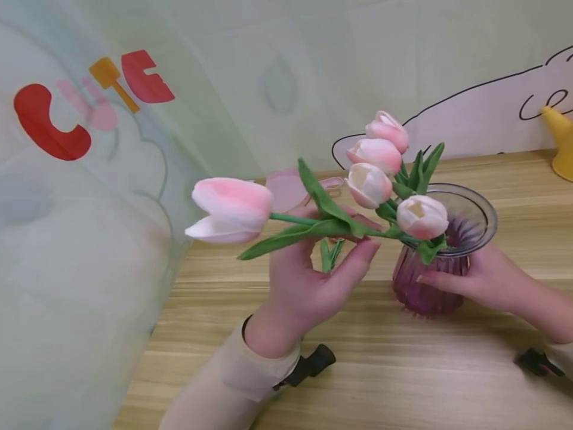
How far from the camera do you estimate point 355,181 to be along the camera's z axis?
0.757ft

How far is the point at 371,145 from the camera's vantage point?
23.3 cm

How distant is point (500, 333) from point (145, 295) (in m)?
0.556

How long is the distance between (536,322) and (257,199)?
34.5cm

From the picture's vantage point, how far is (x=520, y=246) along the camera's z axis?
44.6 centimetres

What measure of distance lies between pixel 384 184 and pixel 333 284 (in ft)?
0.318

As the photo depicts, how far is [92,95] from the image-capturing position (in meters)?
0.460

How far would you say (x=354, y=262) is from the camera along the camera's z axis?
22.8 cm

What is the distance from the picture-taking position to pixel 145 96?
0.570 m

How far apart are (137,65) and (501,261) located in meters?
0.648

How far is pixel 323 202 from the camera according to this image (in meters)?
0.198

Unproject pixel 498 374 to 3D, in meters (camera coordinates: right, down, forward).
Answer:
(0.271, 0.227, 0.352)

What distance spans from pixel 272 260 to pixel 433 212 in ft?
0.421

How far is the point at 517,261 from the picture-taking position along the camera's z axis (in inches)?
17.03

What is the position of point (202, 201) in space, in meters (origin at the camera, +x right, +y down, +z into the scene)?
(-0.044, -0.008, 0.160)

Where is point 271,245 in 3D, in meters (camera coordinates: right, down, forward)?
(-0.009, 0.020, 0.179)

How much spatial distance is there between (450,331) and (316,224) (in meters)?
0.350

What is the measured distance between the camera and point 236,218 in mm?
159
